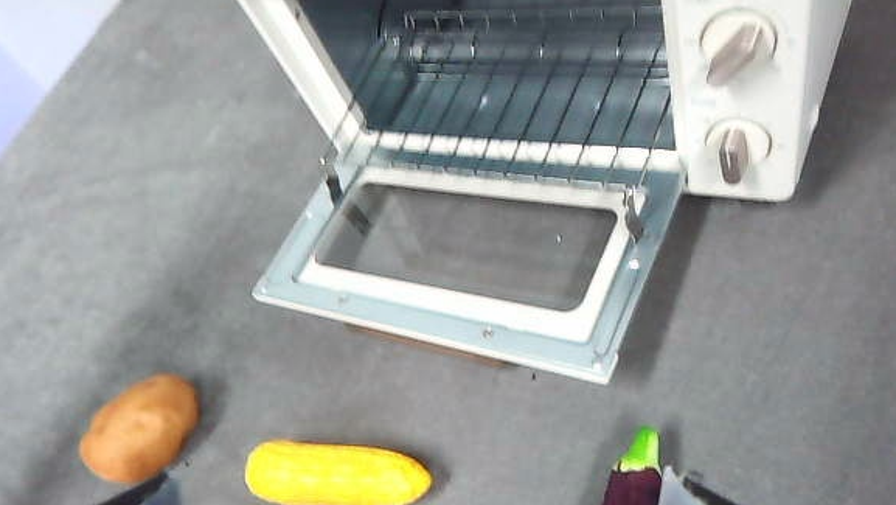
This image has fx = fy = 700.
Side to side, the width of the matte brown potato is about 63 mm.
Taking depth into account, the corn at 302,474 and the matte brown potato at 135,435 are 143 mm apart.
